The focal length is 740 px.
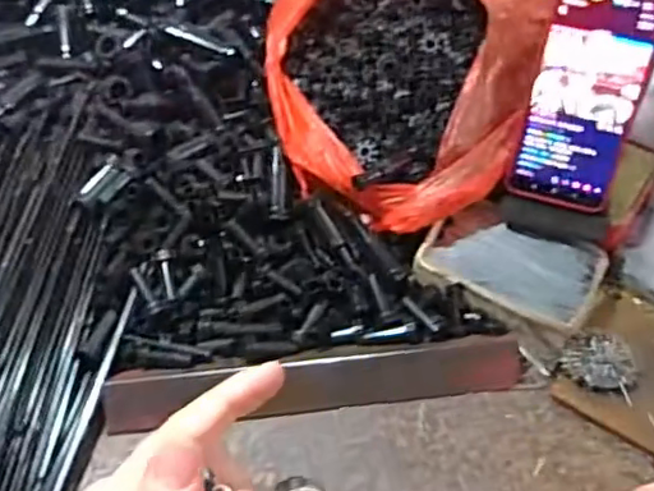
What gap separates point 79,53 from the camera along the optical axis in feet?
2.406

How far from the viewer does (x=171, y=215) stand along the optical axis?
55.6 centimetres

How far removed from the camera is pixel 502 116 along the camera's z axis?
1.820 feet

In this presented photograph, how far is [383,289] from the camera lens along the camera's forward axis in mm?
555

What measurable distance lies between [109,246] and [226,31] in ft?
0.728

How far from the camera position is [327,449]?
0.502 m

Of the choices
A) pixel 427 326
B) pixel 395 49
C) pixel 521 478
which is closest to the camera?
pixel 521 478

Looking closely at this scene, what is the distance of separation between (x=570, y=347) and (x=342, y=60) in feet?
0.950

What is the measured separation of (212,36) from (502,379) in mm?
374

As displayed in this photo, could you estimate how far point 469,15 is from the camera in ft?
2.044

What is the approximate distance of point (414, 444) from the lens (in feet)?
1.651

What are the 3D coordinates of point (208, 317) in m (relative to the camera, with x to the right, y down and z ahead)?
(-0.089, 0.054, 0.556)

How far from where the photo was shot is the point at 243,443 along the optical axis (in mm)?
510

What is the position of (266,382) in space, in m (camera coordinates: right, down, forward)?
(-0.022, 0.051, 0.273)

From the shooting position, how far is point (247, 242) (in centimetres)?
55.1

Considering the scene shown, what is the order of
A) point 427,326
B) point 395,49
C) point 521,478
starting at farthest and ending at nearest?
point 395,49
point 427,326
point 521,478

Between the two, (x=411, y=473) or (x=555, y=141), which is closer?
(x=411, y=473)

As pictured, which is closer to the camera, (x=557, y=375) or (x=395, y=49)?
(x=557, y=375)

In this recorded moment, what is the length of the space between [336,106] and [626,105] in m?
0.219

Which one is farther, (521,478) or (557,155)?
(557,155)

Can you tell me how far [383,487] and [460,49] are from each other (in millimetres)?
352

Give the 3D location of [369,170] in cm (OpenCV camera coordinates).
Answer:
(3.2, -5.5, 54.5)

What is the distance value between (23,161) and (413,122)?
30.6 centimetres
